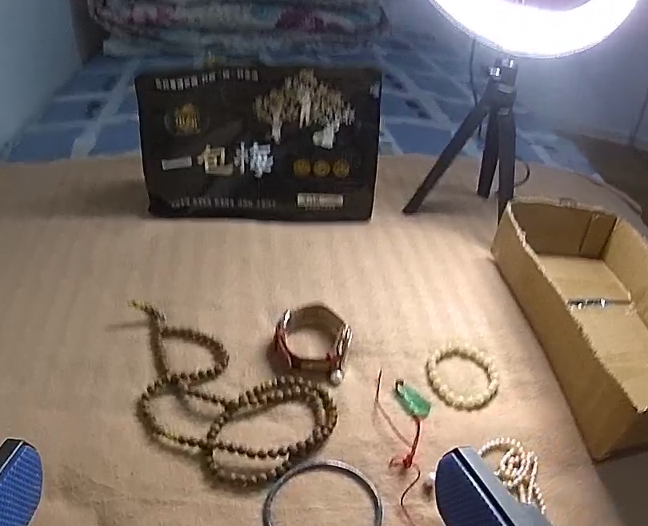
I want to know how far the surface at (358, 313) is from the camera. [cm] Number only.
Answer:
41.2
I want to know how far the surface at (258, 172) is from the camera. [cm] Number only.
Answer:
48.9
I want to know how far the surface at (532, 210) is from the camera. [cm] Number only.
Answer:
48.4
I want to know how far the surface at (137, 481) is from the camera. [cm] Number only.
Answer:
26.8
